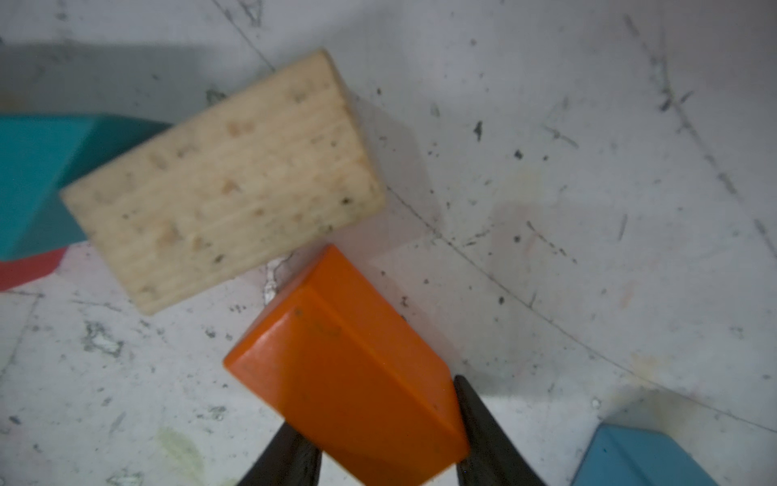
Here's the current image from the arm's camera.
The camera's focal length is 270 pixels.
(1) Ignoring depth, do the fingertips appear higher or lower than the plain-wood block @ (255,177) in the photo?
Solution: In the photo, the fingertips appear lower than the plain-wood block @ (255,177).
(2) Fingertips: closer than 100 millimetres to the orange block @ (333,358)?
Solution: yep
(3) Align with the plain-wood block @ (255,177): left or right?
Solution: The answer is left.
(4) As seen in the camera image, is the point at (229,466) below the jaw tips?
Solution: Yep.
